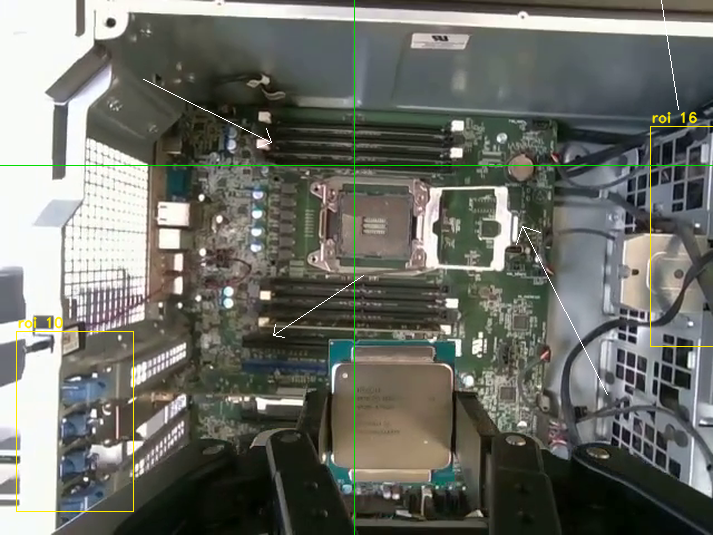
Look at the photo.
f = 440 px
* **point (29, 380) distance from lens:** 20.3 centimeters
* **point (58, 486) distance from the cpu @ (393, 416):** 17.5 centimeters
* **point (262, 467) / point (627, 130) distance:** 39.7 centimeters
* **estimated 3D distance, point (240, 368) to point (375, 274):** 13.1 centimeters
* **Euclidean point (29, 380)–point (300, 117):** 24.9 centimeters
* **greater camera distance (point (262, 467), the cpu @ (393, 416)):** the cpu @ (393, 416)
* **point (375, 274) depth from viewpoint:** 35.2 centimeters
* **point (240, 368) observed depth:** 35.0 centimeters
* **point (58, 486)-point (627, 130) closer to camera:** point (58, 486)
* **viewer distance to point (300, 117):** 34.7 centimeters
